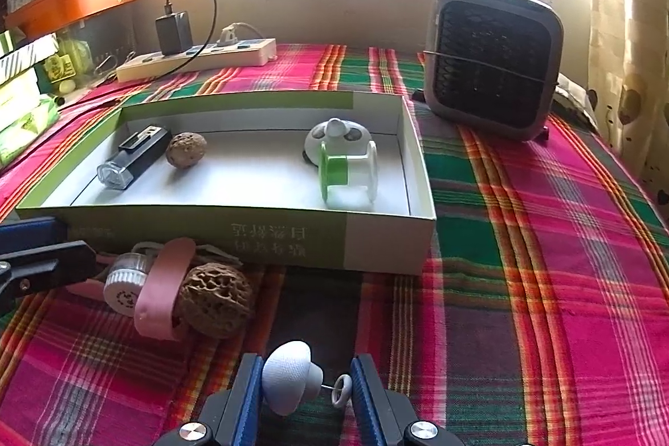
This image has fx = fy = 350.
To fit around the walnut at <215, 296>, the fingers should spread 1.1 inches.
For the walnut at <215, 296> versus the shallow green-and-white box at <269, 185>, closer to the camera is the walnut.
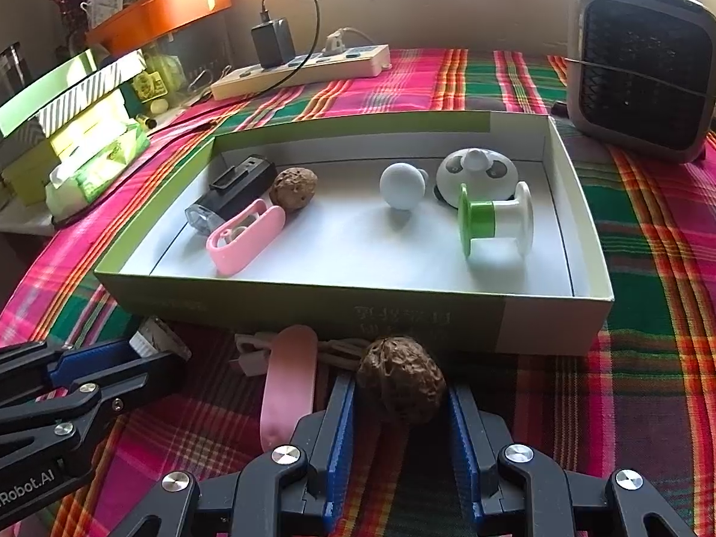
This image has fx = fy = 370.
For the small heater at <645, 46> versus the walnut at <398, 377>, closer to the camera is the walnut.
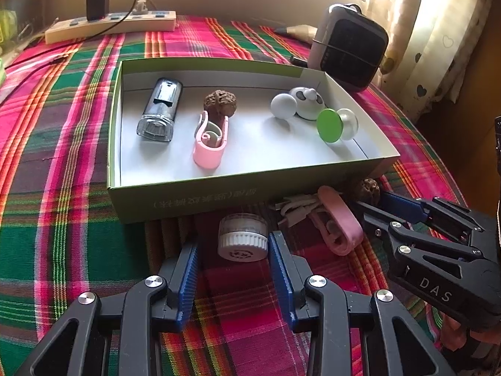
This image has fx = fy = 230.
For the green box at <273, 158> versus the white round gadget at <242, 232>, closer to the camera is the white round gadget.
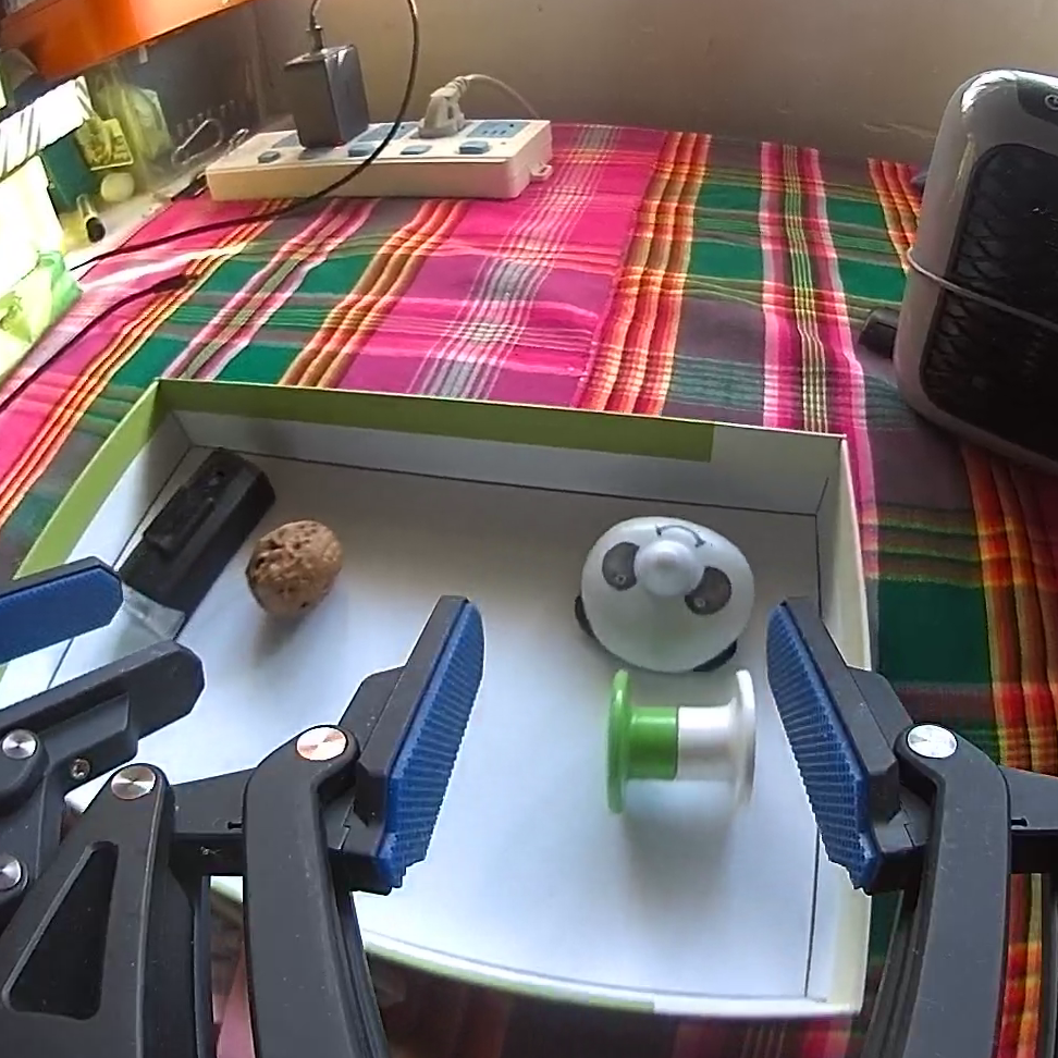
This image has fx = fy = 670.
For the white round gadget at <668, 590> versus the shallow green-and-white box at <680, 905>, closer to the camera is the shallow green-and-white box.
